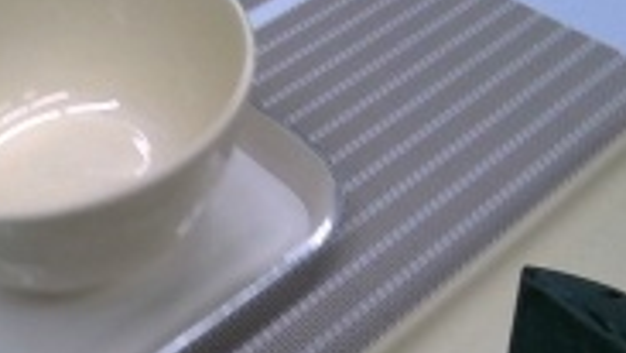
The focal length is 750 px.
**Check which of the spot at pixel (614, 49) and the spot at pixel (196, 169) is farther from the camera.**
spot at pixel (614, 49)

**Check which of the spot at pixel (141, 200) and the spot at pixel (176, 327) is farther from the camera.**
spot at pixel (176, 327)

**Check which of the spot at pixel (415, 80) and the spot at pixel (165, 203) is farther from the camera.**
spot at pixel (415, 80)

